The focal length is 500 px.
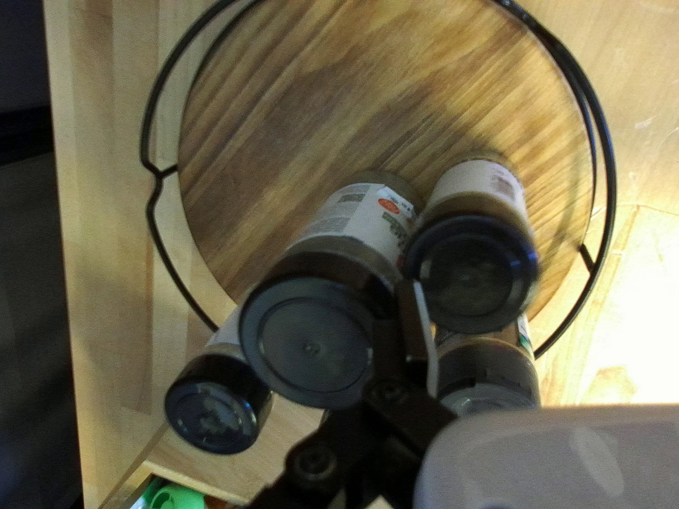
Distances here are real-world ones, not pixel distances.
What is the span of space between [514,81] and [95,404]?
423 millimetres

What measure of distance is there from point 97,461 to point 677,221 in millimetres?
516

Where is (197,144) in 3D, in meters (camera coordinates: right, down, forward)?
(-0.080, -0.062, 0.284)

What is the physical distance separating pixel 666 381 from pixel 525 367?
186mm

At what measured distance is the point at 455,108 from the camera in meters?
0.243

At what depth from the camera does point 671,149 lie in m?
0.251

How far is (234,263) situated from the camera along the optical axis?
1.026ft

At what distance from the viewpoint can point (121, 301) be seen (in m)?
0.383

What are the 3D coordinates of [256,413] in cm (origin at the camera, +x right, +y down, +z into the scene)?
(-3.6, 6.9, 21.6)

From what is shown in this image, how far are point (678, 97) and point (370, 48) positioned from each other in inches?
6.07

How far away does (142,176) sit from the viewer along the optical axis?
0.332m

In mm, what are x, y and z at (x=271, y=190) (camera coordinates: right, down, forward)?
(-39, -37, 285)

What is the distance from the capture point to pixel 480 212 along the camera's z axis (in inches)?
6.52

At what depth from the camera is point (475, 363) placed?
0.181 m

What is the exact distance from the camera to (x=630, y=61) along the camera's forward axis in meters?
0.239

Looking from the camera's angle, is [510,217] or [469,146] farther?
[469,146]

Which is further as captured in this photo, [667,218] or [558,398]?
[558,398]

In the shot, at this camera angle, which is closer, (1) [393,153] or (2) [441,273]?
(2) [441,273]

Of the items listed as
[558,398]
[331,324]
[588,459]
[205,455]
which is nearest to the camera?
[588,459]

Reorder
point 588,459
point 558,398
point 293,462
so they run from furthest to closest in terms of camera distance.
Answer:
point 558,398
point 293,462
point 588,459

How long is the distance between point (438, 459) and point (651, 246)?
10.18 inches

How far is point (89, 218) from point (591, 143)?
323 mm

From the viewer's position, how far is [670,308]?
0.286m
